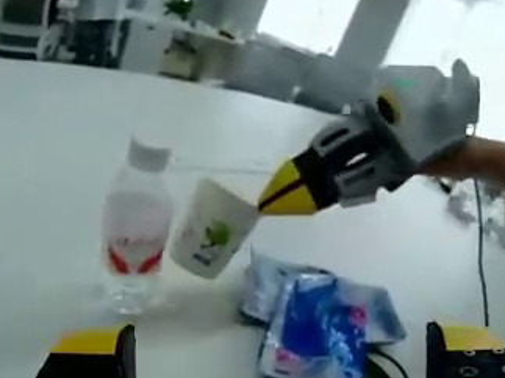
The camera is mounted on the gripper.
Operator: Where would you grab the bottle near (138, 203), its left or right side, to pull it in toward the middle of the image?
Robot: Right
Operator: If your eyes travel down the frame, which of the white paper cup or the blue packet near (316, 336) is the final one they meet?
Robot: The blue packet
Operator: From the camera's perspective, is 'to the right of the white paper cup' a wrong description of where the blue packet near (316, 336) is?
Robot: No
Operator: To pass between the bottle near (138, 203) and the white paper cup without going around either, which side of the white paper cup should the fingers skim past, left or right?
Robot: Left
